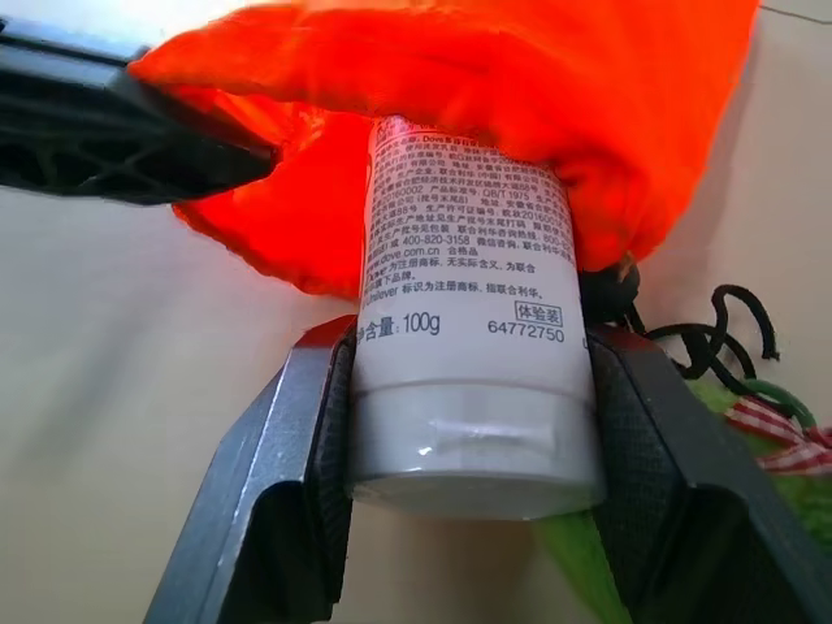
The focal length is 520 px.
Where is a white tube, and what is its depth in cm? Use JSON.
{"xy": [468, 299], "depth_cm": 7.6}
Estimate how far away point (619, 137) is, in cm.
8.4
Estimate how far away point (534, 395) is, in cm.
7.0
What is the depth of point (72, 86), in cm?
9.7
